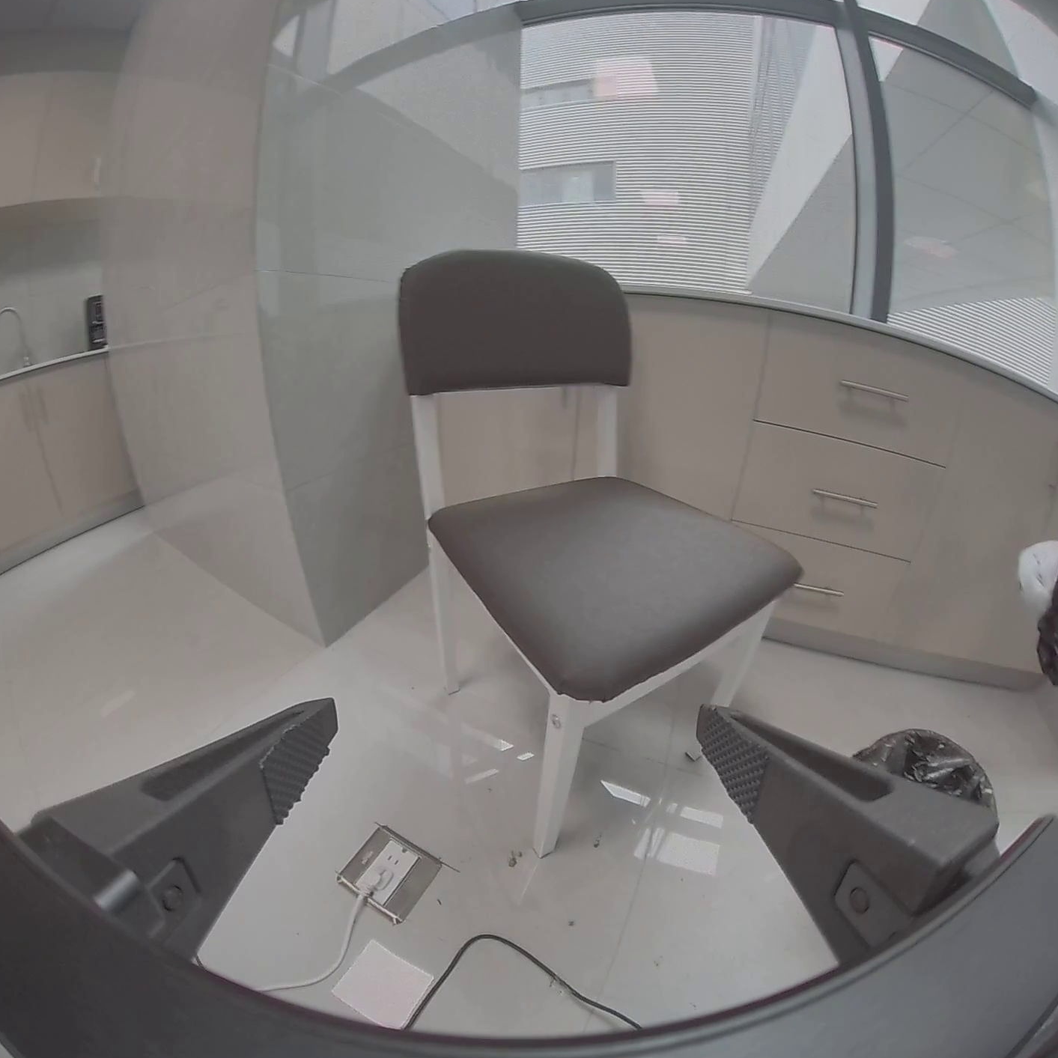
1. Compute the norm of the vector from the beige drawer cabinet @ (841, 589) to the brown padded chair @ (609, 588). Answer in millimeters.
769
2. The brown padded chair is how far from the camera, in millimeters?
370
